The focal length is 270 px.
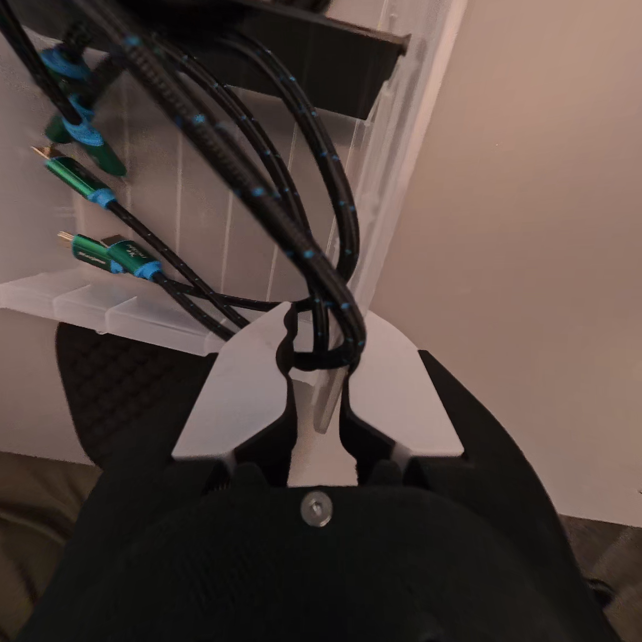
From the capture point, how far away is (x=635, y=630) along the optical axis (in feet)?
4.67

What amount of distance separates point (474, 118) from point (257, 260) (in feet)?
0.50

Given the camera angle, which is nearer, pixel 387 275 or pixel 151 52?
pixel 151 52

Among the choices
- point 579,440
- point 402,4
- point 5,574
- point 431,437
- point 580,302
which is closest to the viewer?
point 431,437

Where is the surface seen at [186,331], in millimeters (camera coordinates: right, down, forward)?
(-82, 7, 164)

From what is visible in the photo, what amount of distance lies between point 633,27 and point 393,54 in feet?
0.46

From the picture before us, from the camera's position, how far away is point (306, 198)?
17.2cm

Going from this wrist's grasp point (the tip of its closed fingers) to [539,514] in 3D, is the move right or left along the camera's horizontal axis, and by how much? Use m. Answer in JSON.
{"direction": "right", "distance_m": 0.044}

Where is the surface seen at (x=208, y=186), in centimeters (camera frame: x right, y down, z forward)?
(-7.3, -8.7, 17.4)

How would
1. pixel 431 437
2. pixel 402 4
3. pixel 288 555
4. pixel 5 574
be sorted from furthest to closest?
pixel 5 574 > pixel 402 4 > pixel 431 437 > pixel 288 555

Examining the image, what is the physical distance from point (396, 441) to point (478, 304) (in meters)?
0.16

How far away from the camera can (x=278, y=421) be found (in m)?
0.07

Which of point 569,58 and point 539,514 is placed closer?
point 539,514

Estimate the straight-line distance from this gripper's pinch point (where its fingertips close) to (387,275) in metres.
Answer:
0.07

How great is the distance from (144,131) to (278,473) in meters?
0.28

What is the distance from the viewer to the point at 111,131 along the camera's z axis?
16.8 cm

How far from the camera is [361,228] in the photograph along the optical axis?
10.4 cm

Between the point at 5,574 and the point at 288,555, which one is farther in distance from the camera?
the point at 5,574

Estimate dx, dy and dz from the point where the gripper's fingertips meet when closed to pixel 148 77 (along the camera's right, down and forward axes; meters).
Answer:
(-0.033, -0.041, -0.091)

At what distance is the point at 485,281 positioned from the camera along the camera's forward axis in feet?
0.60

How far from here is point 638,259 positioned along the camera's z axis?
0.552 feet

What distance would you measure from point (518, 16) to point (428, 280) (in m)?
0.14

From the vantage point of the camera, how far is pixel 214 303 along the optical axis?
0.18 m

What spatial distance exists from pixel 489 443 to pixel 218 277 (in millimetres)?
185

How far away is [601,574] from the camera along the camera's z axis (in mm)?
1309

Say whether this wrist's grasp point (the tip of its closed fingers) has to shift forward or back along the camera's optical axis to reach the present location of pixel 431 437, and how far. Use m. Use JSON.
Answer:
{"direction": "back", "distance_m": 0.078}

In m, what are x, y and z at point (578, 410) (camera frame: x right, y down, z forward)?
(0.203, 0.071, 0.212)
